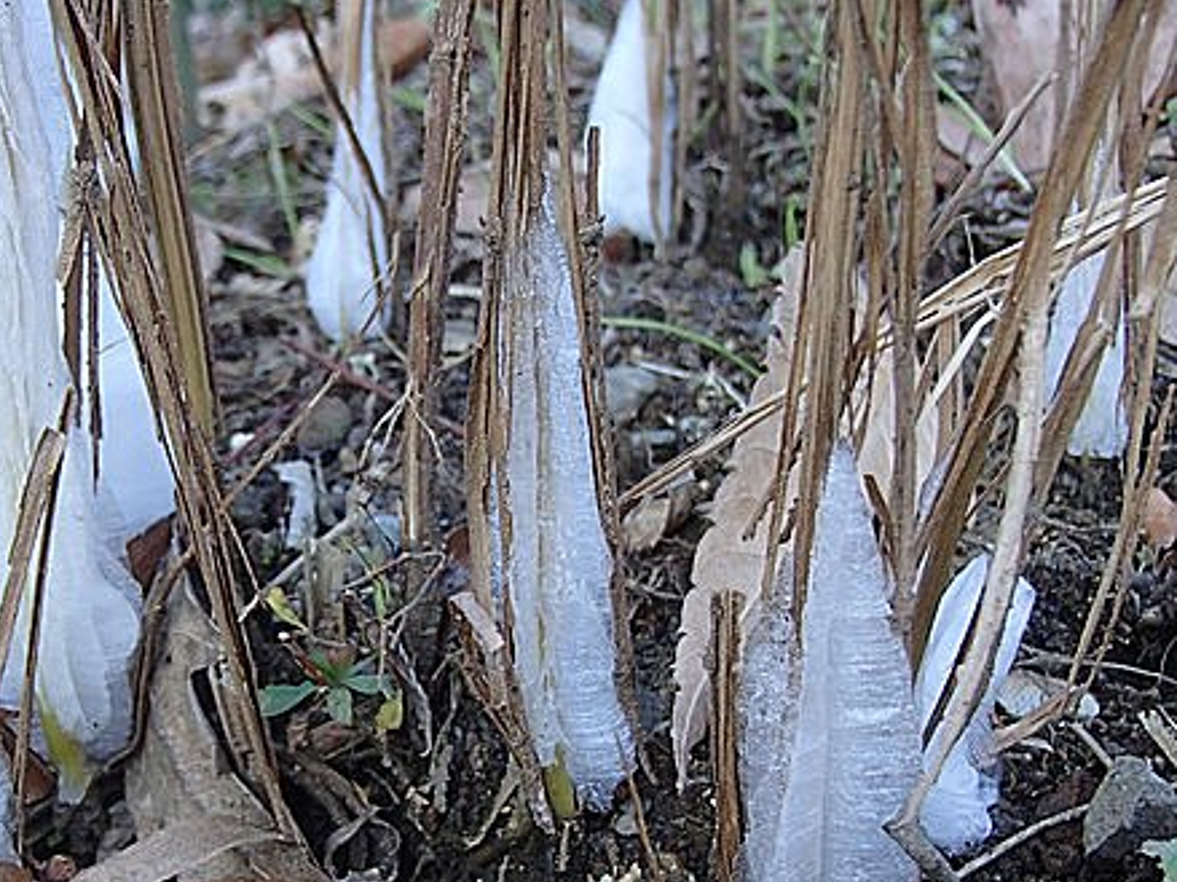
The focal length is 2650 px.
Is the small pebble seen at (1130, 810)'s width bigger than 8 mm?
Yes.
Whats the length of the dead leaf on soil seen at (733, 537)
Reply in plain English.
I'd guess 106 mm.
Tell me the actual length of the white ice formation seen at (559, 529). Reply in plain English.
It's 110 mm long.
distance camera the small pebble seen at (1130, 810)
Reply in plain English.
Close to 493 mm.
